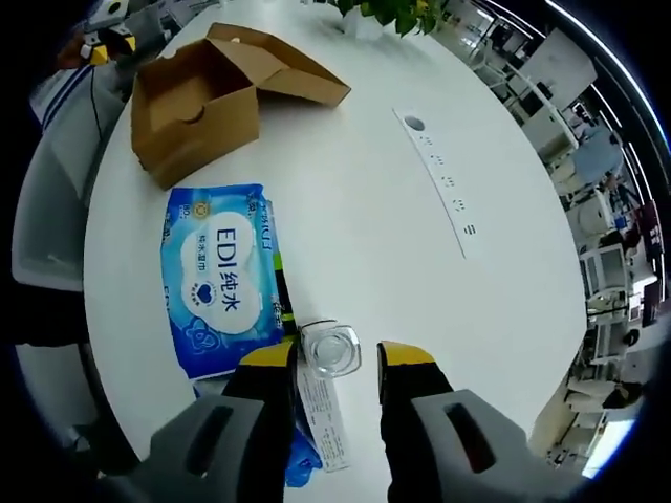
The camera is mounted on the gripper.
measured depth of point <401, 220> (millimeters): 270
3D dist point <179, 341> to point <401, 220> (millimeters): 278
point <232, 274> z-depth (millimeters): 176
